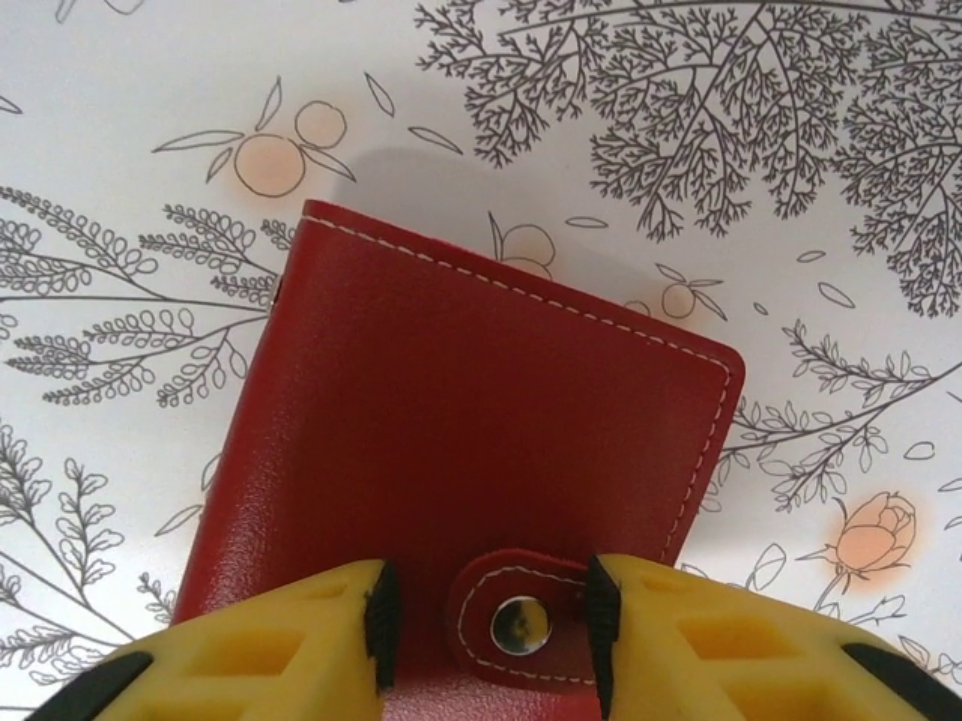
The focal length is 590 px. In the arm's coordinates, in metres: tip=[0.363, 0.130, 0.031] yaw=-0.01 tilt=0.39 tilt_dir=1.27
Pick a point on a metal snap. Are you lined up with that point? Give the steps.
Metal snap: at (519, 625)
Where the gripper would land: (492, 583)
Offset right in the image: about 0.004 m
Offset up in the image: about -0.007 m
Image right, in the arm's axes = (cos(yaw), sin(yaw)) = (cos(-0.01), sin(-0.01)) = (1.000, -0.010)
Image up, in the arm's axes = (-sin(yaw), cos(yaw)) = (0.010, 1.000)
Move = offset right * image right + offset up * image up = 0.004 * (1.000, -0.010) + (-0.007) * (0.010, 1.000) = (0.004, -0.007) m
Target = tip + move = (0.363, 0.130) + (0.004, -0.007) = (0.367, 0.123) m
Length of the move = sqrt(0.004^2 + (-0.007)^2) = 0.008 m
Lined up (within 0.02 m)? 0.008 < 0.02, so yes
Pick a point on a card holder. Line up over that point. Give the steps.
Card holder: at (466, 451)
Where the gripper would land: (492, 583)
Offset right in the image: about -0.003 m
Offset up in the image: about 0.021 m
Image right, in the arm's axes = (cos(yaw), sin(yaw)) = (cos(-0.01), sin(-0.01)) = (1.000, -0.010)
Image up, in the arm's axes = (-sin(yaw), cos(yaw)) = (0.010, 1.000)
Move = offset right * image right + offset up * image up = -0.003 * (1.000, -0.010) + 0.021 * (0.010, 1.000) = (-0.003, 0.021) m
Target = tip + move = (0.363, 0.130) + (-0.003, 0.021) = (0.360, 0.151) m
Length of the move = sqrt((-0.003)^2 + 0.021^2) = 0.021 m
Lined up already (within 0.02 m)? 0.021 >= 0.02, so no
